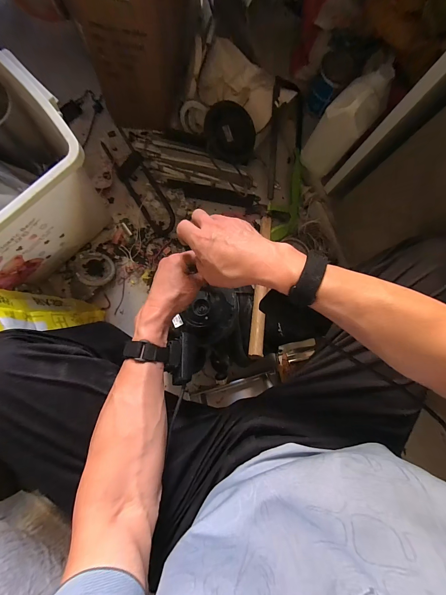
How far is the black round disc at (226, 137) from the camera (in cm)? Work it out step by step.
Edge pixels: (231, 101), (231, 164)
True size: about 17.2 cm
Size in pixels = 164 - 101 = 63 px
Focal length: about 260 px
Depth = focal length * true size / size in pixels = 260 * 17.2 / 63 = 71.0 cm
